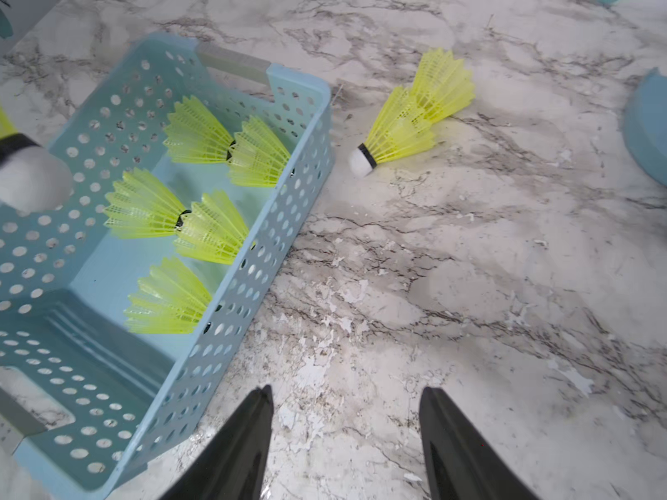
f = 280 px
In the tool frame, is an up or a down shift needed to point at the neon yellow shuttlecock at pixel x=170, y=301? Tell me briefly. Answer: Shift down.
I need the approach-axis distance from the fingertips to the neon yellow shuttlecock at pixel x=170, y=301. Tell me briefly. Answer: Close to 11.3 cm.
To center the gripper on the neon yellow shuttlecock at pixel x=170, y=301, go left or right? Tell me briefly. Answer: Left, judging by the image.
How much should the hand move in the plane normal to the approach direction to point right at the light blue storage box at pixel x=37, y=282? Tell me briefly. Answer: Shift 27.5 cm left and 5.1 cm down.
